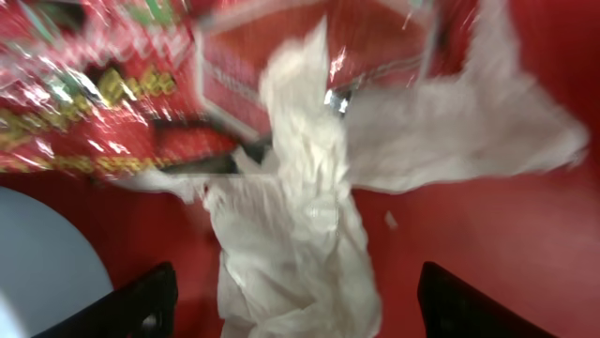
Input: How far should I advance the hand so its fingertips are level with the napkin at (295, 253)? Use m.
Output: 0.007 m
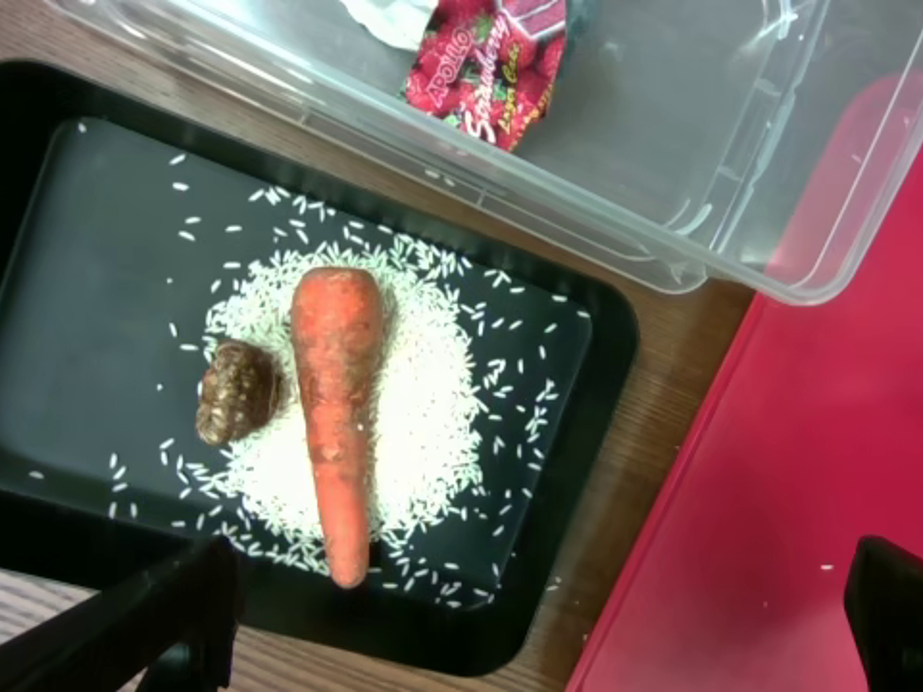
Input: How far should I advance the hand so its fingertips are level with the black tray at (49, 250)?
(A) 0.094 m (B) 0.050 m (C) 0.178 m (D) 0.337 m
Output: C
